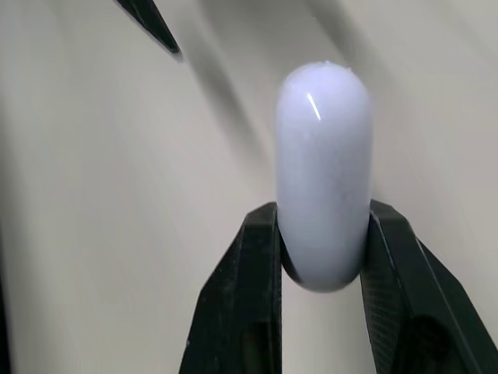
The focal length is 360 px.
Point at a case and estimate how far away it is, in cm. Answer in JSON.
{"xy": [322, 176], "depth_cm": 6.9}
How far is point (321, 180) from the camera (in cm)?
6.9
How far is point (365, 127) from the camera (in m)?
0.07
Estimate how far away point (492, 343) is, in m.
0.06
